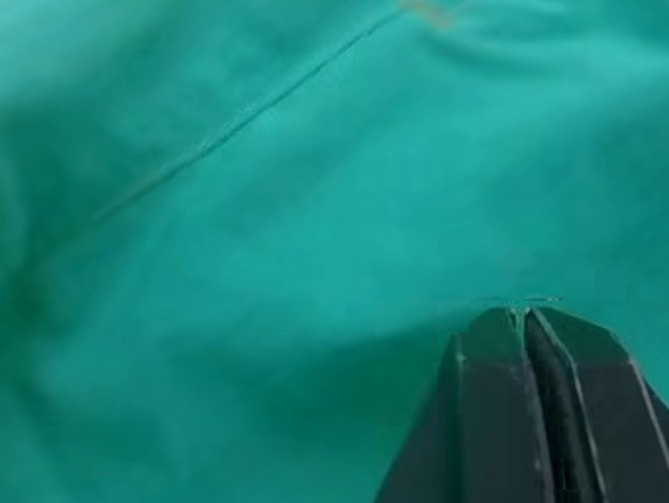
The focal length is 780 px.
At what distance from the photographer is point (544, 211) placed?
11.6 centimetres

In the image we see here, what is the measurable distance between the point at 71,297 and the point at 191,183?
0.022 metres

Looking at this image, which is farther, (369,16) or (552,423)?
(369,16)

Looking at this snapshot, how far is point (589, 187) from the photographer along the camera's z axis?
0.120 meters

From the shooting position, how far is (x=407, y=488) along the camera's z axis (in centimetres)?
6.5

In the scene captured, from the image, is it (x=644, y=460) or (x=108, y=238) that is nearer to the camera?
(x=644, y=460)

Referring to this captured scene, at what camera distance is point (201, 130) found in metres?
0.117

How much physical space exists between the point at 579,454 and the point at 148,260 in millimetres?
64

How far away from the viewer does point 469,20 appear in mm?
135

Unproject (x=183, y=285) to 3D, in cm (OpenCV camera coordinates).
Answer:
(-1.9, 0.5, 10.4)

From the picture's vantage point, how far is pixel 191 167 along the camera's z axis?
4.49 inches

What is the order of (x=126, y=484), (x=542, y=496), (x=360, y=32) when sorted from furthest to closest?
(x=360, y=32) > (x=126, y=484) > (x=542, y=496)

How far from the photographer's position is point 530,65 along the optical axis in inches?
5.17

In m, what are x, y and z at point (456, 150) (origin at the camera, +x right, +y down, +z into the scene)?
(0.019, -0.016, 0.120)

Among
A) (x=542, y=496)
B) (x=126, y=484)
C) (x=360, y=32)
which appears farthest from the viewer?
(x=360, y=32)

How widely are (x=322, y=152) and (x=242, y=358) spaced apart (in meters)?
0.034

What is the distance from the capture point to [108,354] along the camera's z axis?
100 mm

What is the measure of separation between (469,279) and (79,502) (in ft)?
0.185

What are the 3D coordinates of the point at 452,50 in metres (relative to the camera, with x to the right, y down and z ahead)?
(0.020, -0.034, 0.129)

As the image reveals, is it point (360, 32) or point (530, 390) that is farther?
point (360, 32)

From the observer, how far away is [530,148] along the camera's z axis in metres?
0.121
